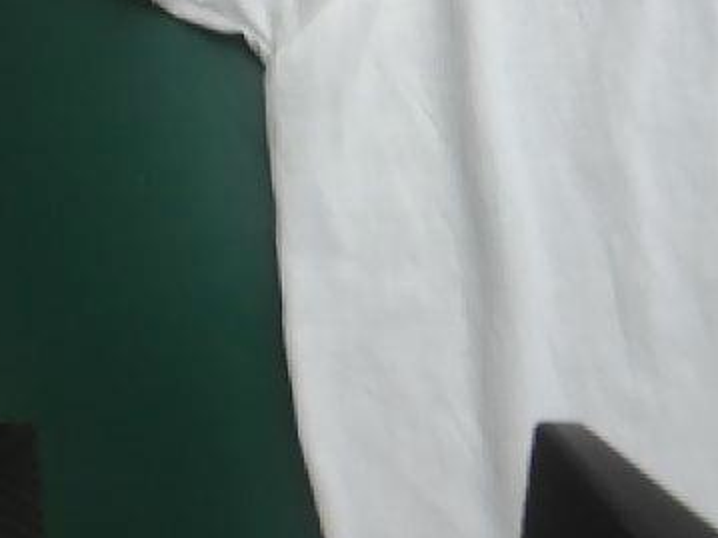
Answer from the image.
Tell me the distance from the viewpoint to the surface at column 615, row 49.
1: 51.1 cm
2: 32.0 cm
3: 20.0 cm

2

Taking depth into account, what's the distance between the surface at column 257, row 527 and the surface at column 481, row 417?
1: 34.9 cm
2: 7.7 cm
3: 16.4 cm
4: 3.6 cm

2

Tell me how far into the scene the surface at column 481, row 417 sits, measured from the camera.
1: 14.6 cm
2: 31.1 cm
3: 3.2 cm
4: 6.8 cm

2

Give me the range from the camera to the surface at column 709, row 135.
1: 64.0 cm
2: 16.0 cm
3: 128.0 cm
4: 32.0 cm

4

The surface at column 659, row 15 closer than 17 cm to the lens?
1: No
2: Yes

1

